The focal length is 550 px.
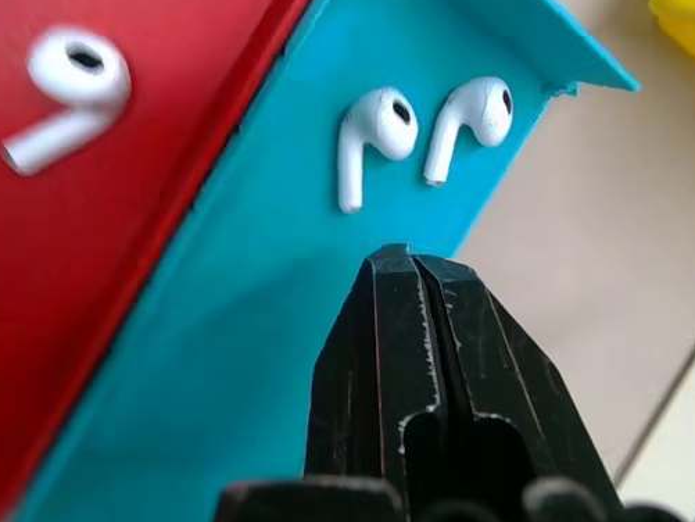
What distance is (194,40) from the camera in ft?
0.374

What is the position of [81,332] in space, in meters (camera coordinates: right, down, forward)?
(-0.060, 0.016, 0.127)

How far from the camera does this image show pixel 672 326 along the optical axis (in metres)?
0.189

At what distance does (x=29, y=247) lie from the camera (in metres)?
0.119

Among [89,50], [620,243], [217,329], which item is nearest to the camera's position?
[89,50]

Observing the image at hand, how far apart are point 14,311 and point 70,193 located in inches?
1.14

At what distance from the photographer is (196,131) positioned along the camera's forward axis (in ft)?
0.390

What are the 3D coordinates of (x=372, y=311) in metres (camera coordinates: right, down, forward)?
(0.003, 0.007, 0.073)

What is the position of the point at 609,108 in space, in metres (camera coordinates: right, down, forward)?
(0.076, -0.044, 0.153)

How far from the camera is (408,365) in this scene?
0.213ft

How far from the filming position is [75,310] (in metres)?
0.125

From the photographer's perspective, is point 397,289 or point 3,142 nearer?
point 397,289

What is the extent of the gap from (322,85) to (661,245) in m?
0.127

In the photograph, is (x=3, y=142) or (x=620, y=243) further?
(x=620, y=243)

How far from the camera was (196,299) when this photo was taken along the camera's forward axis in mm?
129

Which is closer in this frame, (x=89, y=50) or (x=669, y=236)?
(x=89, y=50)

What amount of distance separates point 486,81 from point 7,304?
0.119 meters

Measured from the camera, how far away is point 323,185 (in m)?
0.131

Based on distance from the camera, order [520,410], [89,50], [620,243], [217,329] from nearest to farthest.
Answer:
1. [520,410]
2. [89,50]
3. [217,329]
4. [620,243]

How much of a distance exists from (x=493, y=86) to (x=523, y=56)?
0.016 metres

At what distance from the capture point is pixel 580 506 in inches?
1.95

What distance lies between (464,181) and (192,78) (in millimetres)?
72

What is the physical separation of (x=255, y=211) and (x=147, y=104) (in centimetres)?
3.2
